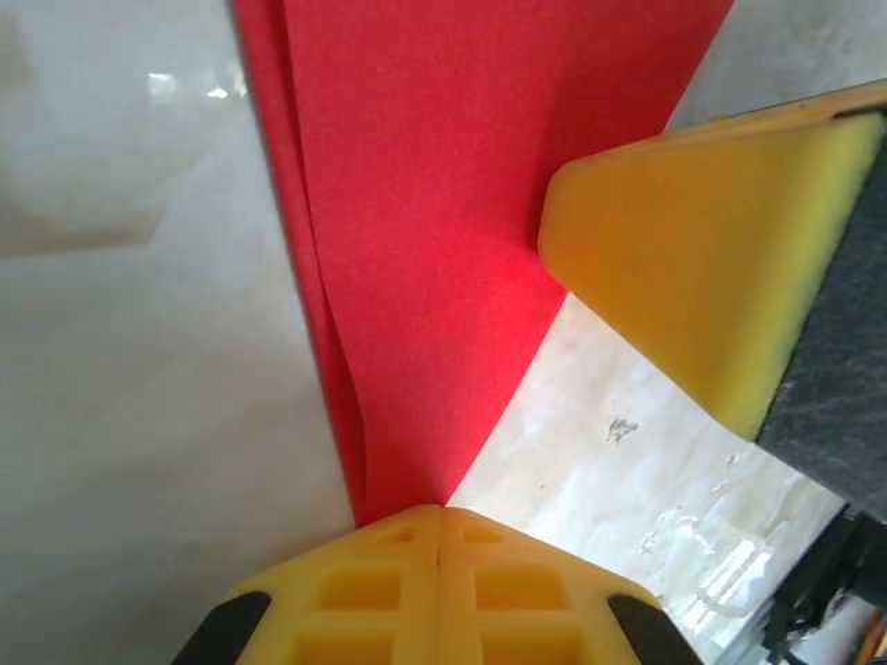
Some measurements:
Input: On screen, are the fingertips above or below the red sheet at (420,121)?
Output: Below.
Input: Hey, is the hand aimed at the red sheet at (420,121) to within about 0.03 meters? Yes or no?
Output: No.
